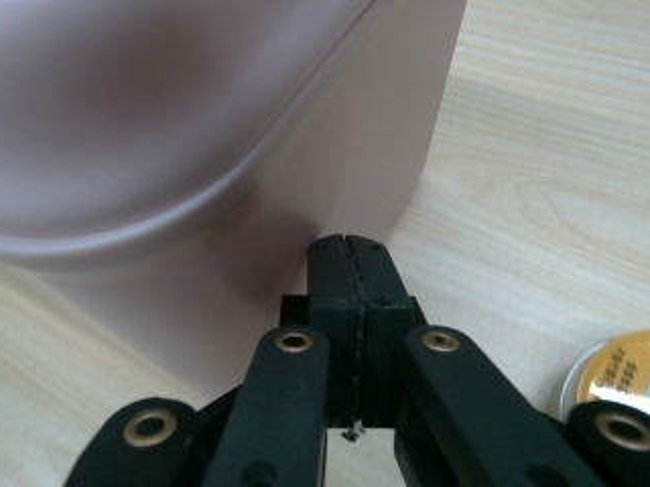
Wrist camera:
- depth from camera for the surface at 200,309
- 9 cm
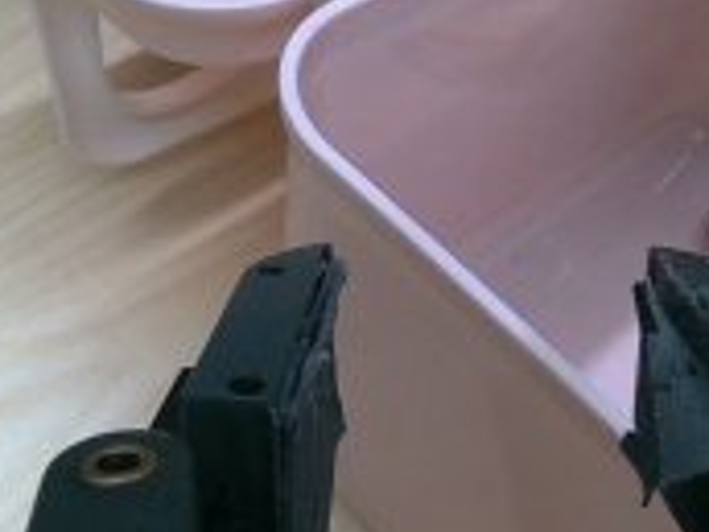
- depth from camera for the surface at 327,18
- 16 cm
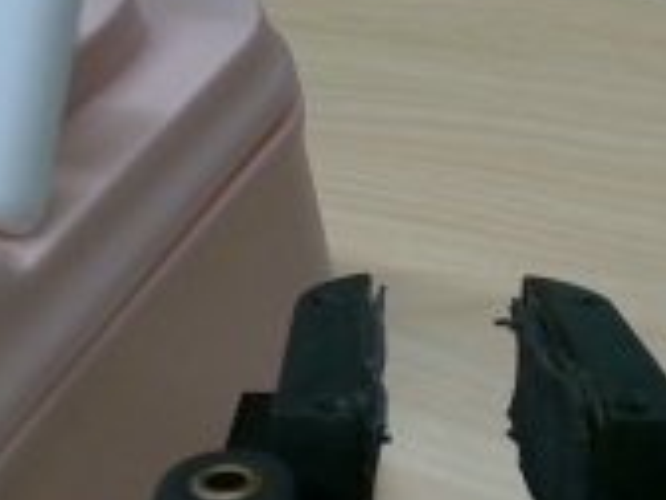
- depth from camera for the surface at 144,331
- 14 cm
